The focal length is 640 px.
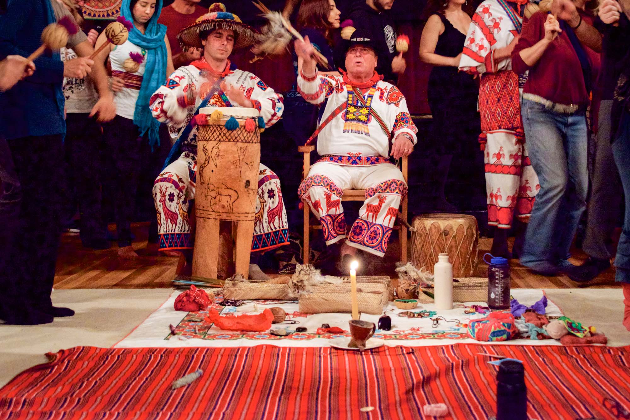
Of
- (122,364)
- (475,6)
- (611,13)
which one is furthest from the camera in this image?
(475,6)

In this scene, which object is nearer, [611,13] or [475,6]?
[611,13]

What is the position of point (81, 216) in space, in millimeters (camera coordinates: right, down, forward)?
(-1981, 56, 5418)

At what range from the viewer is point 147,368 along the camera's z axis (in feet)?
7.73

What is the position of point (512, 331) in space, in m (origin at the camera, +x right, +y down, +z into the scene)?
(0.83, 0.51, 2.68)

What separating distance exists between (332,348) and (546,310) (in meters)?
1.26

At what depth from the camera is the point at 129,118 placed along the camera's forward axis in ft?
16.1

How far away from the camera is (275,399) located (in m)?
2.04

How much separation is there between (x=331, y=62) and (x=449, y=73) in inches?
40.0

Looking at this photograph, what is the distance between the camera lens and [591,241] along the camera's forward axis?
13.0 feet

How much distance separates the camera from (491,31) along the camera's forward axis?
172 inches

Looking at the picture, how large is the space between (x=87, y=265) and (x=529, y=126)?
3.25m

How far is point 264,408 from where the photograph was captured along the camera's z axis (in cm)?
198

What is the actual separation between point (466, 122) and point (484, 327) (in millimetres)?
2912

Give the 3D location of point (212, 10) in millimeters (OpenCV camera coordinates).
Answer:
(-709, -1381, 4426)

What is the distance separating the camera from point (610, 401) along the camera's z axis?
1914mm

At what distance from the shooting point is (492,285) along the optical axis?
3193 millimetres

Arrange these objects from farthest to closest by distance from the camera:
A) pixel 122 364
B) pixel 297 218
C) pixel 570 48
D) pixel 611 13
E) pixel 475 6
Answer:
1. pixel 475 6
2. pixel 297 218
3. pixel 570 48
4. pixel 611 13
5. pixel 122 364

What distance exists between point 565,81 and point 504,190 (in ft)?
2.69

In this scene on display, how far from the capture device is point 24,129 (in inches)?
119

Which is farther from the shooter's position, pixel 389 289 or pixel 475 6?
pixel 475 6

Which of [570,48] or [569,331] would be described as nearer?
[569,331]

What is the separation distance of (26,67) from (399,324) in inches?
82.0
